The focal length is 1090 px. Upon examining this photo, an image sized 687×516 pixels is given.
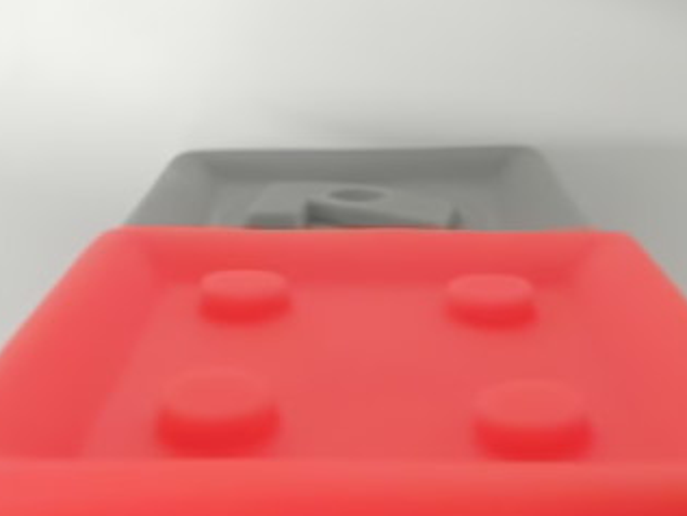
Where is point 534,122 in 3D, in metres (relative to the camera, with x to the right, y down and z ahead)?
(0.028, -0.020, 0.161)

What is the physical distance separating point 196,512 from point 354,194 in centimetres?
7.8

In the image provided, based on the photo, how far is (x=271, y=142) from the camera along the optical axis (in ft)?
0.535

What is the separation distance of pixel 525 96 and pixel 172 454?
104 mm

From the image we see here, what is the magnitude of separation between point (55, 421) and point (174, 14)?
98 mm

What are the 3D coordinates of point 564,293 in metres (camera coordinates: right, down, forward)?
(0.019, 0.003, 0.095)

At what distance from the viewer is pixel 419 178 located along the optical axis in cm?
15.8

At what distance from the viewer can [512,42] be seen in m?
0.158

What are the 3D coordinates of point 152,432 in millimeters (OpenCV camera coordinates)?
(-12, 11, 71)

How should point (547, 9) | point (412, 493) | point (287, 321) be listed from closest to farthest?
point (412, 493) → point (287, 321) → point (547, 9)

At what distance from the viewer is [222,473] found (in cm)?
6.5

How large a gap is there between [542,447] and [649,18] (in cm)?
10.3

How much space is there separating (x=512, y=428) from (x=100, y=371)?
0.030 metres

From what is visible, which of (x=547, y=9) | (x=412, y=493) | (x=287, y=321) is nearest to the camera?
(x=412, y=493)

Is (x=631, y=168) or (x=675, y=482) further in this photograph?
(x=631, y=168)

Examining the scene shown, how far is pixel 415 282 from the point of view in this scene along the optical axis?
97mm

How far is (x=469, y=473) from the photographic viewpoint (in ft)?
0.215

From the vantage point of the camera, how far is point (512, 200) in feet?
0.485

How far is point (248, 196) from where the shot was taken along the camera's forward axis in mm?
151

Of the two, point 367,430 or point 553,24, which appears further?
point 553,24

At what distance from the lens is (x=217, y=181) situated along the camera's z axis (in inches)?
6.20

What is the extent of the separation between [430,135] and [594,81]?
0.025 m
